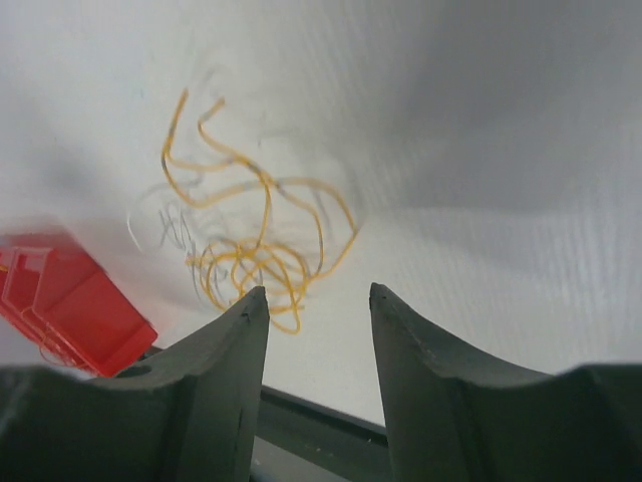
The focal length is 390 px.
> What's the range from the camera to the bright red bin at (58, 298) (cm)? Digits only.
42.0
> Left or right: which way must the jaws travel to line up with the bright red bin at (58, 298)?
left
